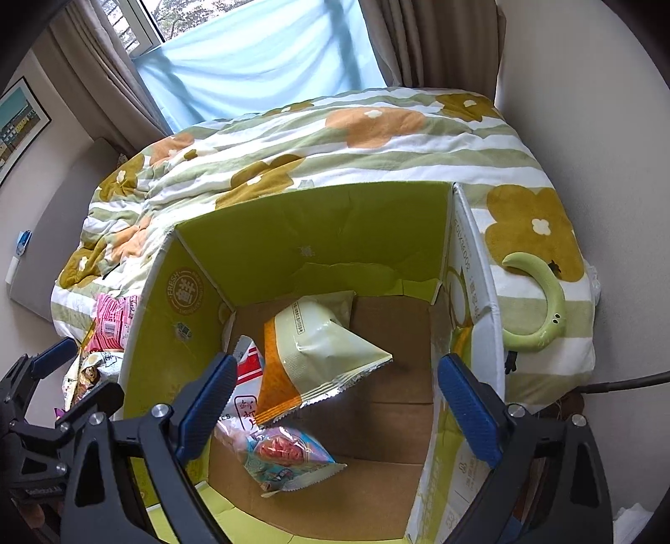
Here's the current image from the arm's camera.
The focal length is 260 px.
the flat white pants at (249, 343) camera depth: not in view
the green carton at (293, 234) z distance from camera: 21.0 centimetres
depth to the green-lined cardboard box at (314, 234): 20.7 centimetres
